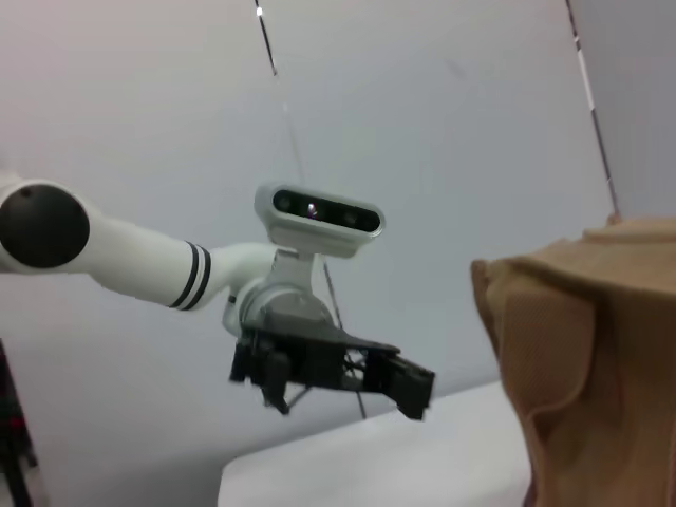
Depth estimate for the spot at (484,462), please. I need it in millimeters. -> 612 mm
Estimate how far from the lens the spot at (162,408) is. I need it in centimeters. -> 80.8 cm
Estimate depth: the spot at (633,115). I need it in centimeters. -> 79.7 cm
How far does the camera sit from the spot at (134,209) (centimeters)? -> 81.0 cm
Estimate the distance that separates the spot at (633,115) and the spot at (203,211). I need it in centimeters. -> 55.0 cm
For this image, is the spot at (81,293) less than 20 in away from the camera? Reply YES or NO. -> NO
